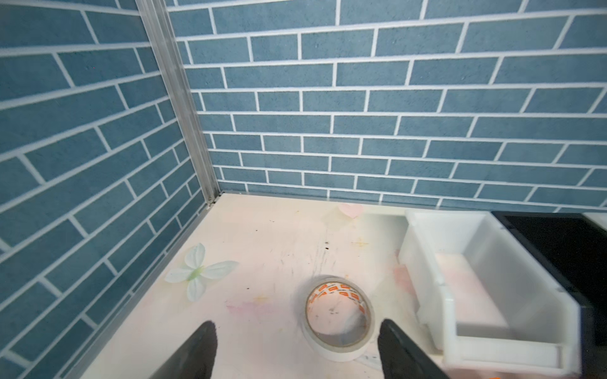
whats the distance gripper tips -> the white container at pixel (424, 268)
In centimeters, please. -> Roughly 24.9 cm
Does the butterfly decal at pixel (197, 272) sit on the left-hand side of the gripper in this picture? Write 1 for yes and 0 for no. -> 1
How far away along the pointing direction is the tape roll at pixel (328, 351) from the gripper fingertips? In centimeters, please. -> Roughly 8.1 cm
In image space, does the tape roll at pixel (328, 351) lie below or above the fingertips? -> Below
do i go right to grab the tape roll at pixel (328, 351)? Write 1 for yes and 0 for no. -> 1
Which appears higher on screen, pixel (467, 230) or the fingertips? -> Pixel (467, 230)
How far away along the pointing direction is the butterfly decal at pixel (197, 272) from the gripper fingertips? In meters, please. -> Roughly 0.205 m
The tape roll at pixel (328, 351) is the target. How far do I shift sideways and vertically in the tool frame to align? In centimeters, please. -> 3.6 cm to the right, 16.0 cm down
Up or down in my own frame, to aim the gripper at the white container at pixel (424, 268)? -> Down
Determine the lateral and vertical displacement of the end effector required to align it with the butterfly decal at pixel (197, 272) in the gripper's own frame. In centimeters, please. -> 16.5 cm to the left, 16.8 cm down
